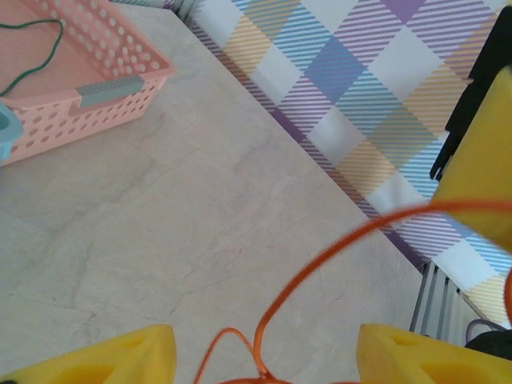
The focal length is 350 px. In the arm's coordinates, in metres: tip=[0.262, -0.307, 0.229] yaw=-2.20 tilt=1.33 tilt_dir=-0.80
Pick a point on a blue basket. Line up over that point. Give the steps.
Blue basket: pixel (3, 125)
Going straight down, the gripper lands at: (266, 343)
Offset right in the image ≈ -0.133 m
Offset up in the image ≈ 0.173 m
Image right, in the arm's axes = (cos(yaw), sin(yaw)) = (cos(-2.20), sin(-2.20)) = (-0.589, -0.808)
Image up, in the arm's axes = (-sin(yaw), cos(yaw)) = (0.808, -0.589)
Move = offset right * image right + offset up * image up = -0.133 * (-0.589, -0.808) + 0.173 * (0.808, -0.589) = (0.218, 0.006) m
Target = tip + move = (0.262, -0.307) + (0.218, 0.006) = (0.480, -0.301) m
Distance to move = sqrt(0.218^2 + 0.006^2) = 0.218 m
Lined up already (within 0.02 m)? 0.218 >= 0.02, so no
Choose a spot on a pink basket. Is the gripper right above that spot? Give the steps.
Pink basket: pixel (60, 109)
Going straight down, the gripper lands at: (266, 343)
Offset right in the image ≈ -0.116 m
Offset up in the image ≈ 0.229 m
Image right, in the arm's axes = (cos(yaw), sin(yaw)) = (cos(-2.20), sin(-2.20)) = (-0.589, -0.808)
Image up, in the arm's axes = (-sin(yaw), cos(yaw)) = (0.808, -0.589)
Move = offset right * image right + offset up * image up = -0.116 * (-0.589, -0.808) + 0.229 * (0.808, -0.589) = (0.253, -0.041) m
Target = tip + move = (0.262, -0.307) + (0.253, -0.041) = (0.515, -0.348) m
Distance to move = sqrt(0.253^2 + (-0.041)^2) = 0.256 m
Lined up (within 0.02 m)? 0.256 >= 0.02, so no
